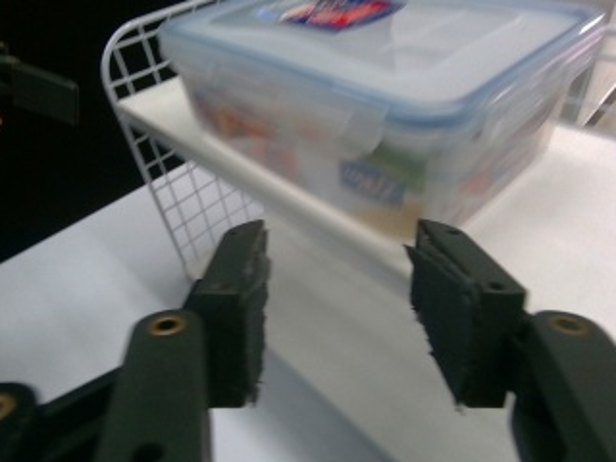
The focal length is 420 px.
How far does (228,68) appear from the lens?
187 mm

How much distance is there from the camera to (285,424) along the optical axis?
1.086 feet

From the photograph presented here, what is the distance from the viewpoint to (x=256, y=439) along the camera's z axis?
32.5cm

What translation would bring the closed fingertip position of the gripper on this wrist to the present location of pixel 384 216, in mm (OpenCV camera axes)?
(22, -12, 57)

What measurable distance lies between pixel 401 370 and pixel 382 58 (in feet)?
0.839

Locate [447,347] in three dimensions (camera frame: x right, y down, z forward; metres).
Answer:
(0.028, 0.023, 0.083)

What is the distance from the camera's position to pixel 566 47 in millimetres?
158

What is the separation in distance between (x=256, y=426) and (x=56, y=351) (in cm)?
22.3

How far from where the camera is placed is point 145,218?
552mm

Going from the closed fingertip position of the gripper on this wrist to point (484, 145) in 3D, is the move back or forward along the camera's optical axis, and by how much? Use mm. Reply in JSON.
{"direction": "forward", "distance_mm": 35}

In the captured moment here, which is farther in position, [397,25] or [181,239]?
[181,239]

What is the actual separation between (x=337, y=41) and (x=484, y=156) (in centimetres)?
7.7

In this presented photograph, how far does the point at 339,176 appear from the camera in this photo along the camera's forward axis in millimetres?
172

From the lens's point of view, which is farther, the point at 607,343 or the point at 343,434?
the point at 343,434

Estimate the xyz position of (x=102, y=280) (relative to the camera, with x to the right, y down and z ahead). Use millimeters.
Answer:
(-235, 56, 476)

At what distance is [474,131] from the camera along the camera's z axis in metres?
0.135

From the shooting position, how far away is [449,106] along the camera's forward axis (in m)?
0.130

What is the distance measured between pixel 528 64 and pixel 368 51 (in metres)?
0.058

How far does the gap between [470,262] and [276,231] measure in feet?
1.323

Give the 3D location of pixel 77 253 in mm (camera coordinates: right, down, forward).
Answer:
(-285, 27, 515)

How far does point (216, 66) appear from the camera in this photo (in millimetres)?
194

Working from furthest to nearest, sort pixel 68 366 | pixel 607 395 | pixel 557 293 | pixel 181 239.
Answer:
pixel 181 239
pixel 68 366
pixel 557 293
pixel 607 395

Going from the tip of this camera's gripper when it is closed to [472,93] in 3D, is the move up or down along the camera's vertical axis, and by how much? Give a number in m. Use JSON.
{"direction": "up", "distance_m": 0.051}

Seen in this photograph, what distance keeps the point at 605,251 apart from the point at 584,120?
171.4 cm

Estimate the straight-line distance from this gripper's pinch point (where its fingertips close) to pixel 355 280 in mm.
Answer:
305

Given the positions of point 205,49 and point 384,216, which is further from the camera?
point 205,49

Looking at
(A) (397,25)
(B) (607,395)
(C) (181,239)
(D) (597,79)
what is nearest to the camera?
(B) (607,395)
